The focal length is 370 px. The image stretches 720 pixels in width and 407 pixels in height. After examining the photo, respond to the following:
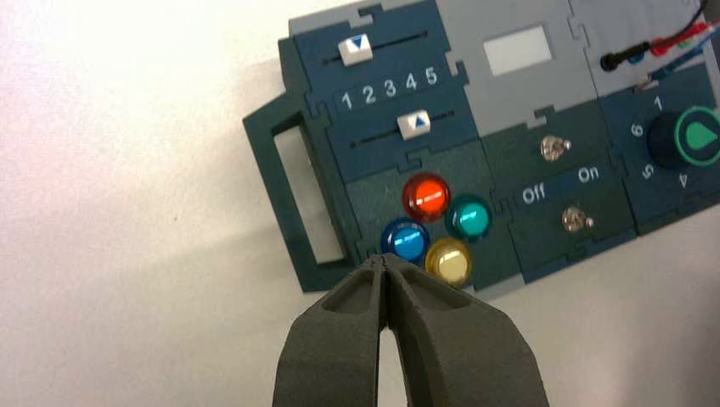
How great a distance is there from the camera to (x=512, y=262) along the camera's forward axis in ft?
0.84

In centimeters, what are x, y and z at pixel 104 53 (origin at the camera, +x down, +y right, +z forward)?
(-12.2, -20.3, 29.2)

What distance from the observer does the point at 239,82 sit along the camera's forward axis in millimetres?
308

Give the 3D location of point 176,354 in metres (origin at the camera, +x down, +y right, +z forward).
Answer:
(0.124, -0.151, 0.301)

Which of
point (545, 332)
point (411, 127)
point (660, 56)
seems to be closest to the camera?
point (411, 127)

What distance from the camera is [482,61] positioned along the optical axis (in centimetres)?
25.3

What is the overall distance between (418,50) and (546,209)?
0.471 ft

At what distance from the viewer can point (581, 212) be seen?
263mm

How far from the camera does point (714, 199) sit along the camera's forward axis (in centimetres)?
28.3

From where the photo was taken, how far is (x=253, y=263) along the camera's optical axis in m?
0.31

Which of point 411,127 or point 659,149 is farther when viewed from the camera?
point 659,149

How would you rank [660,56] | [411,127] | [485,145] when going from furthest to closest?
[660,56]
[485,145]
[411,127]

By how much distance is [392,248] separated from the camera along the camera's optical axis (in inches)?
9.25

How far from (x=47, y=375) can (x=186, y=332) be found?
0.11 metres

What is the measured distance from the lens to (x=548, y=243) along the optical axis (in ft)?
0.86

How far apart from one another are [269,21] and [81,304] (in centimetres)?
27.8

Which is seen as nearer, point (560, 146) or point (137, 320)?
point (560, 146)

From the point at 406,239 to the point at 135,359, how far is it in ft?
0.80

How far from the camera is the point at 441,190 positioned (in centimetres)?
24.0

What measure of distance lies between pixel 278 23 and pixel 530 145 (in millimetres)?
228

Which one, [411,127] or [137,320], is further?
[137,320]

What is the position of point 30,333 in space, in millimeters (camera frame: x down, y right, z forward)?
(101, -256, 284)

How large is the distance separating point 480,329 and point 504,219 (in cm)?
19.3
